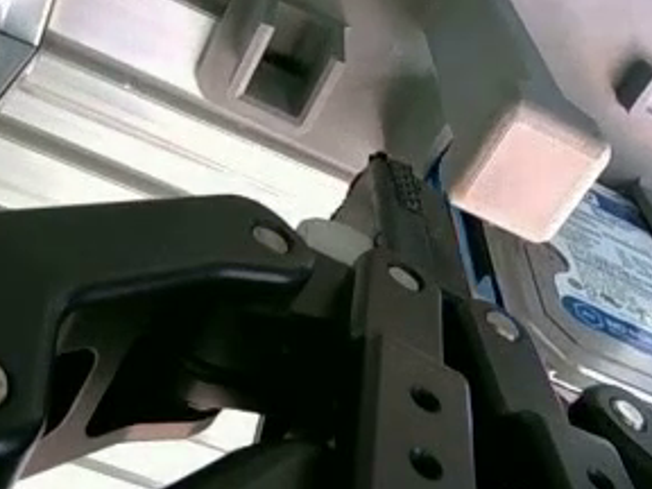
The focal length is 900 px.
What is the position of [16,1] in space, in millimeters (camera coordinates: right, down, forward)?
(-106, -84, 311)

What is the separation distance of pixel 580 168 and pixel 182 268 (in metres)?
0.120

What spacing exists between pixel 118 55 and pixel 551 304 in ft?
0.611

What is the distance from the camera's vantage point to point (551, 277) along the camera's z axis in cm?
25.6

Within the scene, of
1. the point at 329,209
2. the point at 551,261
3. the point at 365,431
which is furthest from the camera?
the point at 329,209

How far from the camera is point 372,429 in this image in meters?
0.085

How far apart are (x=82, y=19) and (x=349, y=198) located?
0.205 m

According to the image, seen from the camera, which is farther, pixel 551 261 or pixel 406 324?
pixel 551 261

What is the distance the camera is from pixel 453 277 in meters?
0.133

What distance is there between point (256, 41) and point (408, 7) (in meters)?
0.063

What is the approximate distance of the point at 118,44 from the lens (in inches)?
13.01

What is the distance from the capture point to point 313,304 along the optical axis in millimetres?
115

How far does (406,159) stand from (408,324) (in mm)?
217

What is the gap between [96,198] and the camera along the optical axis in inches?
14.36

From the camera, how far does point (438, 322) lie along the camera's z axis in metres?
0.115

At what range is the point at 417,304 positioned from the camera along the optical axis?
0.116 metres

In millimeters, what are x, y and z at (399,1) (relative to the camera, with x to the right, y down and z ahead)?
(26, -85, 317)

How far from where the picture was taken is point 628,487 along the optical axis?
0.310ft

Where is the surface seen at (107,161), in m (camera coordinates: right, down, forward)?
(-0.086, -0.032, 0.356)

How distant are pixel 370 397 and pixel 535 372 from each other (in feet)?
0.117

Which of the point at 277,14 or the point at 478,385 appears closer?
the point at 478,385

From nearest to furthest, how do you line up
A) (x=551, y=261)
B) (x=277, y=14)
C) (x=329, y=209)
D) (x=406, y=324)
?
(x=406, y=324)
(x=551, y=261)
(x=277, y=14)
(x=329, y=209)
